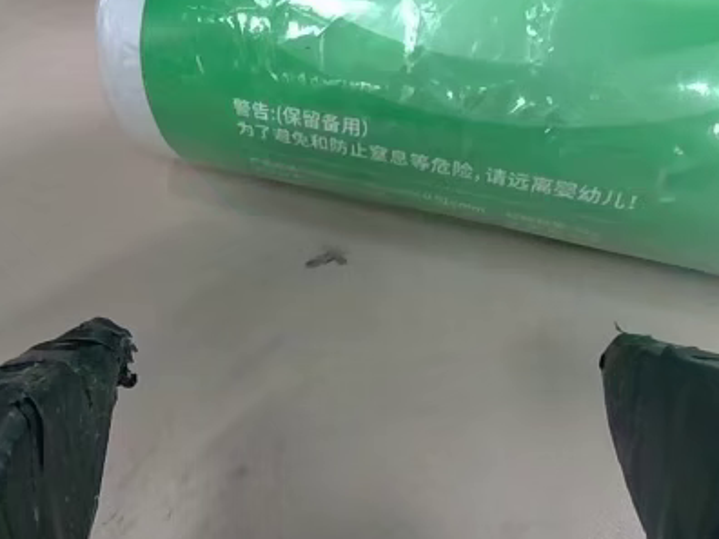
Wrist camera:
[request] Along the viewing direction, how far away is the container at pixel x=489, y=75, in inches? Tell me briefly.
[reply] The z-distance from the camera to the container at pixel x=489, y=75 is 5.2 inches.
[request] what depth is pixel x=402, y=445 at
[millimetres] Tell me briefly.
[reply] Looking through the camera, pixel x=402, y=445 is about 131 millimetres away.
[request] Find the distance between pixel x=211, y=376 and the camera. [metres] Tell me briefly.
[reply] From where the picture was taken, pixel x=211, y=376 is about 0.140 metres away.
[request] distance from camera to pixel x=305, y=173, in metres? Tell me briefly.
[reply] The distance from the camera to pixel x=305, y=173 is 0.154 metres.
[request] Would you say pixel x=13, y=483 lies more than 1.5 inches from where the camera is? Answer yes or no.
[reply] Yes.
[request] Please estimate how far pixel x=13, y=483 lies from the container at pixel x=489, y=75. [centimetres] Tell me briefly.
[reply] The 3D distance between pixel x=13, y=483 and the container at pixel x=489, y=75 comes to 10.3 centimetres.
